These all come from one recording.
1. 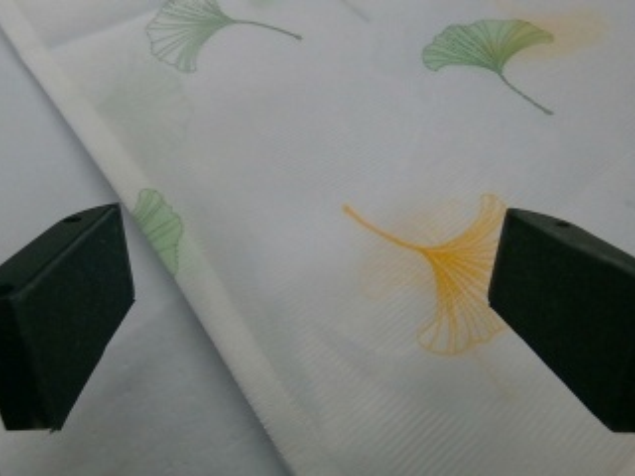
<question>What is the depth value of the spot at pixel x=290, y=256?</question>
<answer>Depth: 135 mm.</answer>
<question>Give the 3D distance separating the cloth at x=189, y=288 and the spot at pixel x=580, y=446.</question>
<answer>About 117 mm.</answer>
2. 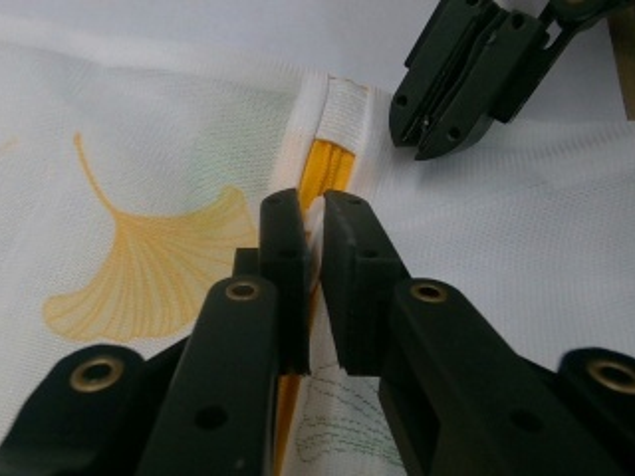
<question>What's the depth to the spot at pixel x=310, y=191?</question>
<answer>120 mm.</answer>
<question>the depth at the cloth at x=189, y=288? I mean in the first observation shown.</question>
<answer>The camera is 127 mm from the cloth at x=189, y=288.</answer>
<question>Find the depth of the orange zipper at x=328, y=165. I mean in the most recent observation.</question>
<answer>Depth: 125 mm.</answer>
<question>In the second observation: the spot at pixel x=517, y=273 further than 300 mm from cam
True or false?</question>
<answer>false</answer>
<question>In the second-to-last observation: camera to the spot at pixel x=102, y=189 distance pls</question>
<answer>Somewhere near 138 mm.</answer>
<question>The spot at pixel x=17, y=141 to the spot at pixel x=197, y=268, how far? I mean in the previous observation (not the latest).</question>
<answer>Just about 81 mm.</answer>
